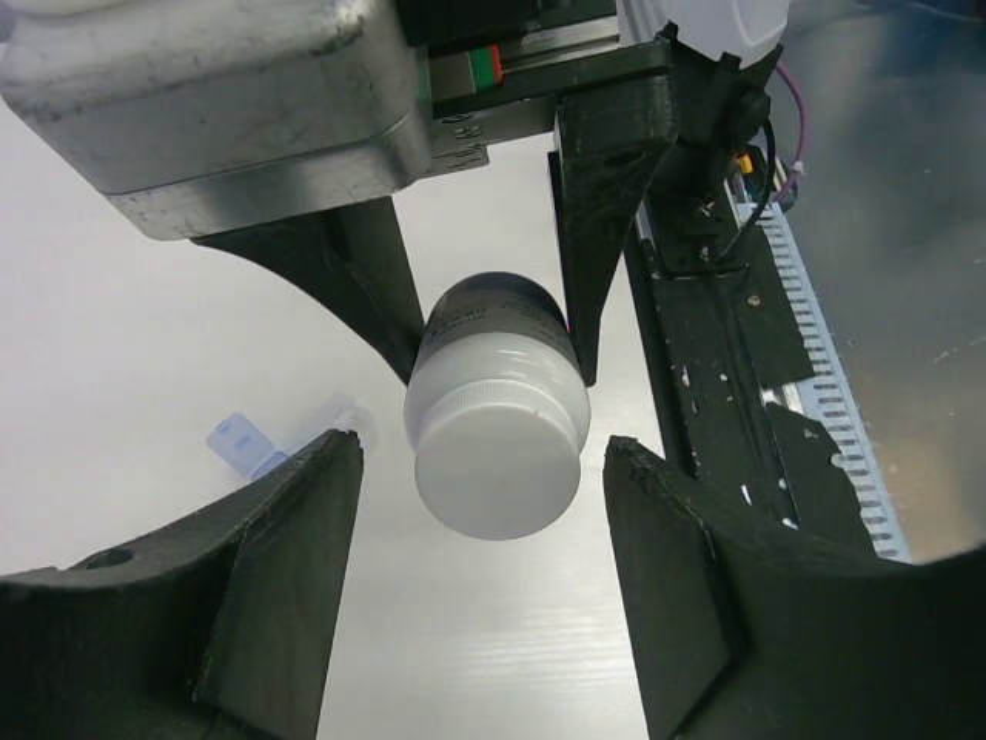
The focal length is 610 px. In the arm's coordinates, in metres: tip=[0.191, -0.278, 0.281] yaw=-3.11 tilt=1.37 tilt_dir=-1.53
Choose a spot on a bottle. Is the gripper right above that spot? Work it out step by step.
Bottle: at (498, 396)
Going straight down, the gripper lands at: (480, 447)
Error right in the image ≈ 0.005 m
Error up in the image ≈ 0.005 m
Image right, in the arm's axes = (cos(yaw), sin(yaw)) = (cos(-3.11), sin(-3.11)) = (-1.000, -0.032)
Image up, in the arm's axes = (-sin(yaw), cos(yaw)) = (0.032, -1.000)
Move = error right · image right + error up · image up = 0.005 · (-1.000, -0.032) + 0.005 · (0.032, -1.000) = (-0.005, -0.005) m
Target = tip + move = (0.191, -0.278) + (-0.005, -0.005) = (0.186, -0.283) m
Length of the move = √((-0.005)² + (-0.005)²) = 0.007 m
Lined up (within 0.02 m)? 0.007 < 0.02, so yes
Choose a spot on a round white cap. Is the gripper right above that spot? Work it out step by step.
Round white cap: at (498, 470)
Going straight down, the gripper lands at: (480, 447)
Error right in the image ≈ 0.005 m
Error up in the image ≈ -0.008 m
Image right, in the arm's axes = (cos(yaw), sin(yaw)) = (cos(-3.11), sin(-3.11)) = (-1.000, -0.032)
Image up, in the arm's axes = (-sin(yaw), cos(yaw)) = (0.032, -1.000)
Move = error right · image right + error up · image up = 0.005 · (-1.000, -0.032) + (-0.008) · (0.032, -1.000) = (-0.005, 0.008) m
Target = tip + move = (0.191, -0.278) + (-0.005, 0.008) = (0.186, -0.270) m
Length of the move = √((-0.005)² + 0.008²) = 0.009 m
Lined up (within 0.02 m)? 0.009 < 0.02, so yes
